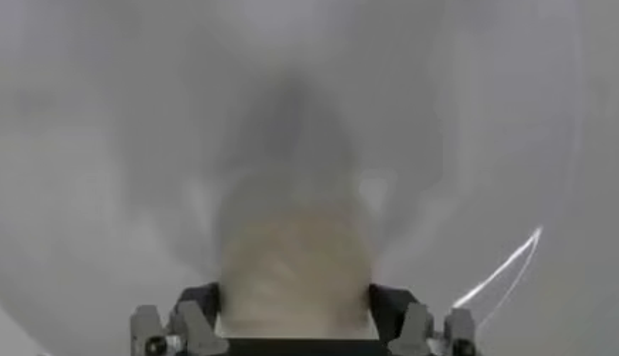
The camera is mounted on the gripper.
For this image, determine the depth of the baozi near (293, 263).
8.9 in
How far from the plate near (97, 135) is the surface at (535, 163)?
9.3 in
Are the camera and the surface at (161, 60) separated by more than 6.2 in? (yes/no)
yes
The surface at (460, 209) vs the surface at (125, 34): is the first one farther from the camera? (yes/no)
yes
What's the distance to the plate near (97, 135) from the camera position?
8.5 in
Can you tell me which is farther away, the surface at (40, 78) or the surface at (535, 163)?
the surface at (535, 163)
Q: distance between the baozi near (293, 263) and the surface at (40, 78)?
5.8 in
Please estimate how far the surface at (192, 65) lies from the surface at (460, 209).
6.4 in
